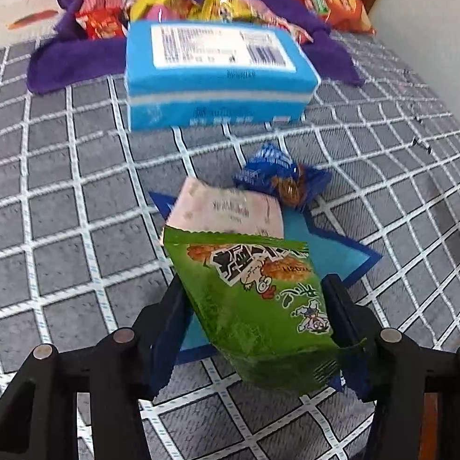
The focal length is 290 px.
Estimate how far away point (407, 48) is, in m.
0.589
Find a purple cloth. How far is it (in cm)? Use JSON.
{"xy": [70, 59], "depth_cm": 20.0}
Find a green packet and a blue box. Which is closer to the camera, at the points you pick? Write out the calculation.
Green packet: pixel (255, 294), depth ≈ 9.2 cm
Blue box: pixel (189, 74), depth ≈ 18.4 cm
Compare the depths: 9.2 < 18.4
Answer: green packet
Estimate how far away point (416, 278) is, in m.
0.222
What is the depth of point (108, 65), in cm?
22.6
